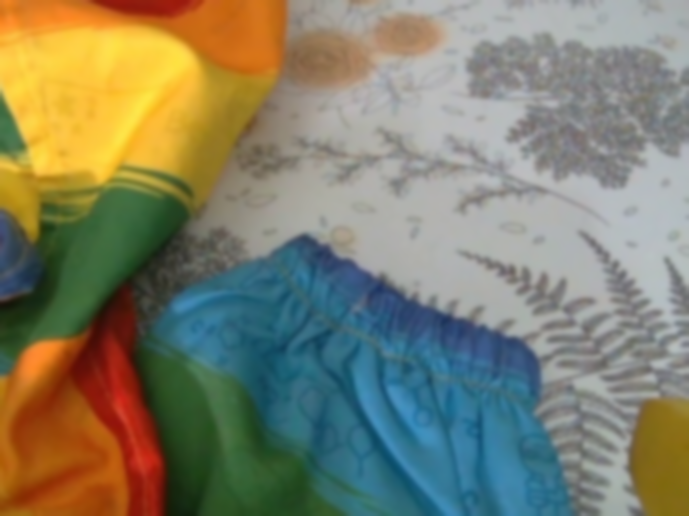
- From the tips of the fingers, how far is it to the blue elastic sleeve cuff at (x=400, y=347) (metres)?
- 0.097 meters
